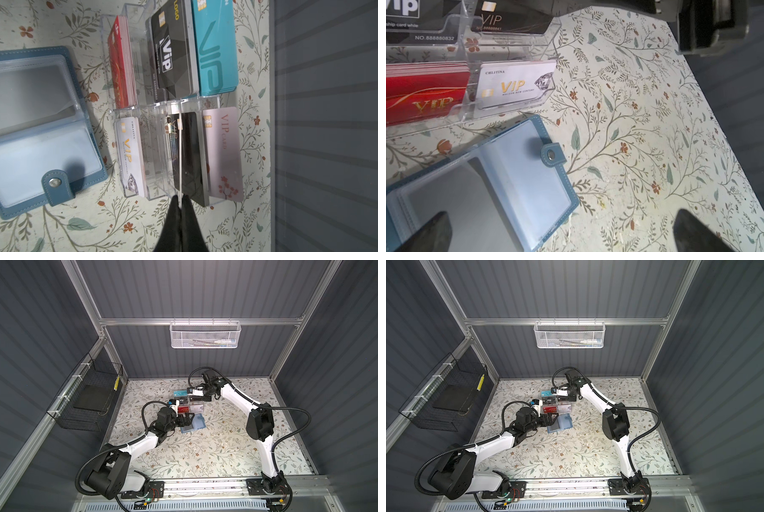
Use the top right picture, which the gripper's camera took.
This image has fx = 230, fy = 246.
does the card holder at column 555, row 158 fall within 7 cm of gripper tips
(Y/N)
N
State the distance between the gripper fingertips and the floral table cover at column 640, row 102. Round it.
That's about 35 cm.
